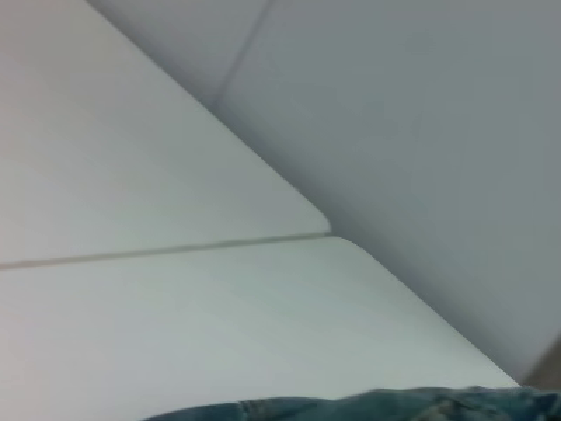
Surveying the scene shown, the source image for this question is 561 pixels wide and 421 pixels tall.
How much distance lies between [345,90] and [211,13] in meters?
0.159

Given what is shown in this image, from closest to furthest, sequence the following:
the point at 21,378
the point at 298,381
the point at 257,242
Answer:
the point at 21,378 → the point at 298,381 → the point at 257,242

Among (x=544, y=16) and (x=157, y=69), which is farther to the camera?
(x=157, y=69)

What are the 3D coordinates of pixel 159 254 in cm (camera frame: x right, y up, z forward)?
(-7.4, -2.7, 51.8)

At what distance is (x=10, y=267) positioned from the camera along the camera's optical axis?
42.6 centimetres

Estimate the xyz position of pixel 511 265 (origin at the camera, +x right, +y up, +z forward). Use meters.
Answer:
(0.184, -0.044, 0.680)

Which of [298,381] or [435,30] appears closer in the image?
[298,381]

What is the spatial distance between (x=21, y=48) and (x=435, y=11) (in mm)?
327

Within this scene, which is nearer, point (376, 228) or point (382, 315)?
point (382, 315)

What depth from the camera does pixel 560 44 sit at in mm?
647

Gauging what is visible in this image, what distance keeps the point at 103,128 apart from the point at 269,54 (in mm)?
205

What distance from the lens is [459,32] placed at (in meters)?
0.686

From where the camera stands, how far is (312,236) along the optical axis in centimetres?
67.9

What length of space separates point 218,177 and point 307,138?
125 mm

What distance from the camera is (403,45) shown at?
71.2cm

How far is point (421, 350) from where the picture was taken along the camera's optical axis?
23.72 inches

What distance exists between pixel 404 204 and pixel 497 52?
14.2 centimetres

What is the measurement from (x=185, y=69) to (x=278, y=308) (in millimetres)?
361

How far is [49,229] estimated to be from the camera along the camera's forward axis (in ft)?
1.565

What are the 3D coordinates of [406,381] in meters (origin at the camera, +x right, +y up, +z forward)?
(0.082, -0.111, 0.550)

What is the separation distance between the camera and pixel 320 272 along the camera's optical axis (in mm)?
624

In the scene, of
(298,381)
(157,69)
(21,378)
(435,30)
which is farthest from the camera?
(157,69)

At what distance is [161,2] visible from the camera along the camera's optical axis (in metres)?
0.837
